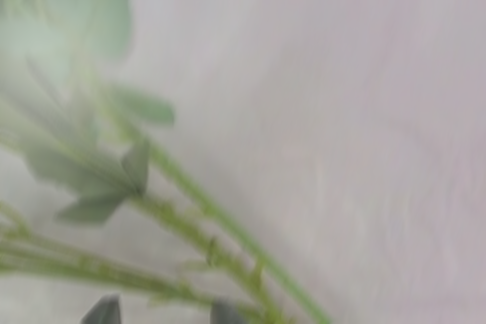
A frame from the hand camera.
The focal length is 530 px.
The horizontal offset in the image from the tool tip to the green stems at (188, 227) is 1.0cm to the right.
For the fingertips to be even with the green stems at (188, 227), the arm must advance 7.3cm.
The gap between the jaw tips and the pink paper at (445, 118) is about 22.4cm.
